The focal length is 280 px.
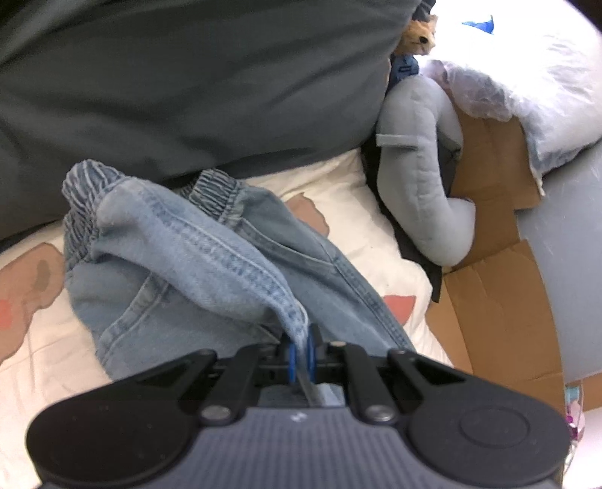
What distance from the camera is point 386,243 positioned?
362mm

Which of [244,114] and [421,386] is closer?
[421,386]

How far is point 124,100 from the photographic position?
0.505 feet

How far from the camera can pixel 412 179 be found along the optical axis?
31.6 centimetres

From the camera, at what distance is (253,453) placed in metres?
0.045

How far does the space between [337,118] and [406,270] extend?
0.711 feet

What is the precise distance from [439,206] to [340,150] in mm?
148

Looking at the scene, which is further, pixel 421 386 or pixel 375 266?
pixel 375 266

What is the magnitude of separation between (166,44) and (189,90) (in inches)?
1.93

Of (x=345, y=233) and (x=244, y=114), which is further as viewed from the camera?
(x=345, y=233)

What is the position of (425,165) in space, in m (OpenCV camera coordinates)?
(0.146, -0.118, 0.304)

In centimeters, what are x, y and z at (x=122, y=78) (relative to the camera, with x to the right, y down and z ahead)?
(-13.7, -13.7, 13.8)

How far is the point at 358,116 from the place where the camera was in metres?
0.287

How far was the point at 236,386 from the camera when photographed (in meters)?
0.069

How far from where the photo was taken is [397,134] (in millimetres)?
299

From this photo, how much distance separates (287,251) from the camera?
268 millimetres

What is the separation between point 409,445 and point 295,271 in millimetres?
229

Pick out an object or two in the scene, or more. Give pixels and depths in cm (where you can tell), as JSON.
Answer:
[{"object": "white patterned bed sheet", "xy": [339, 196], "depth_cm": 35.2}, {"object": "light blue jeans", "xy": [211, 263]}]
